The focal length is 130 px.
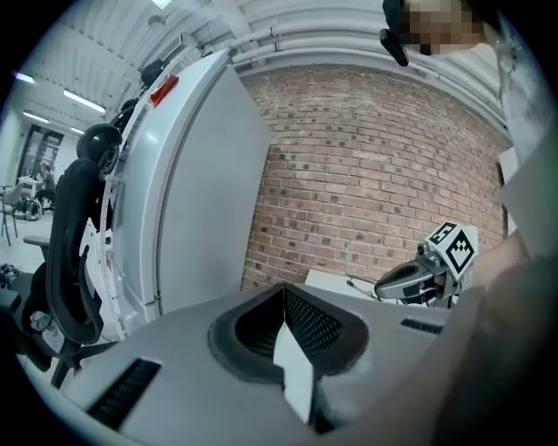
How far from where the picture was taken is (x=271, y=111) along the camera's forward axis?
0.837 meters

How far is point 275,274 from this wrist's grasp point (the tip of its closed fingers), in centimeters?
67.8

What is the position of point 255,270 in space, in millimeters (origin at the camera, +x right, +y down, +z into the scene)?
(-150, 301, 770)

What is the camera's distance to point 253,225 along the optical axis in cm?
79.7

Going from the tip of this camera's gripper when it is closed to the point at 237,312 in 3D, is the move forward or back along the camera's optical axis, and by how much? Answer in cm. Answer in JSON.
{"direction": "back", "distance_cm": 5.3}

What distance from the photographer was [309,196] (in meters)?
0.716

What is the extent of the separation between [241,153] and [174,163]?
302 mm

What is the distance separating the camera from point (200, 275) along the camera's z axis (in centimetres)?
41.7

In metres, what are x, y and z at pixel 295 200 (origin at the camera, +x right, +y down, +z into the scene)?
(0.084, -0.118, 0.738)

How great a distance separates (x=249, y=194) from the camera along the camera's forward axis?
653 mm

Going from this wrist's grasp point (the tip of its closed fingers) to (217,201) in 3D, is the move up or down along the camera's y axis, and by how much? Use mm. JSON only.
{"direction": "up", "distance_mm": 125}

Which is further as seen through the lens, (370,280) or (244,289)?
(244,289)

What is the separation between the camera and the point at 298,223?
0.723 m

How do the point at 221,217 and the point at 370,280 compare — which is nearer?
the point at 221,217

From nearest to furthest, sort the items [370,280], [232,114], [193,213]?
[193,213] → [232,114] → [370,280]

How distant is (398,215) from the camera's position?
572 millimetres

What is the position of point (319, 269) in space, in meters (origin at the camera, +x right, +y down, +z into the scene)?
(0.211, 0.261, 0.671)

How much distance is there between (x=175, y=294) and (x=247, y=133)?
0.677 metres

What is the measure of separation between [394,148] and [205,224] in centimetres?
106.5

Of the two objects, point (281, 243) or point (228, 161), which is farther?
point (281, 243)

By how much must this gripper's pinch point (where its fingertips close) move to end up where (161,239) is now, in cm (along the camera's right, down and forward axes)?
(-31.4, -0.5, 16.1)

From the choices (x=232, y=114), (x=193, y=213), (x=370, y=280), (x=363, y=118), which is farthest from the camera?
(x=363, y=118)

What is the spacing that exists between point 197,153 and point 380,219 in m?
0.842

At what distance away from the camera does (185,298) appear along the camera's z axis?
350 millimetres

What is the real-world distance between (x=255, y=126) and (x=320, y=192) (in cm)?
48.1

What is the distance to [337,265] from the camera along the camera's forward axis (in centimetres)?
64.6

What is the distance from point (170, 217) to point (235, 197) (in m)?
0.292
